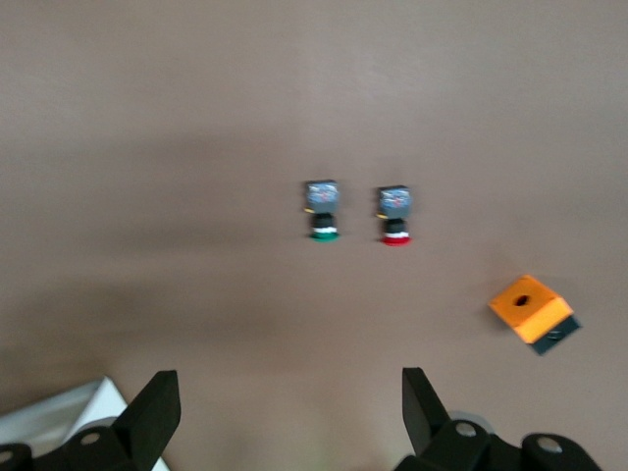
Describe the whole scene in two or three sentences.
Two small dark objects with bluish tops stand side by side on a plain brownish-grey surface, one with a green end and the other with a red end. An orange and dark block with a round hole lies to the right. Black gripper fingers reach in from the bottom, and part of a white object shows at the lower left.
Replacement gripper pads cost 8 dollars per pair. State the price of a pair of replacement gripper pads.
A pair of replacement gripper pads costs 8 dollars.
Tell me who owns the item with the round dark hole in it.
I can't tell who owns it from the photo.
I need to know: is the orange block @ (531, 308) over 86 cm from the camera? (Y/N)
N.
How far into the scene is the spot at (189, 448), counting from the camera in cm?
62.2 cm.
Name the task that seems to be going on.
Possibly picking up small objects
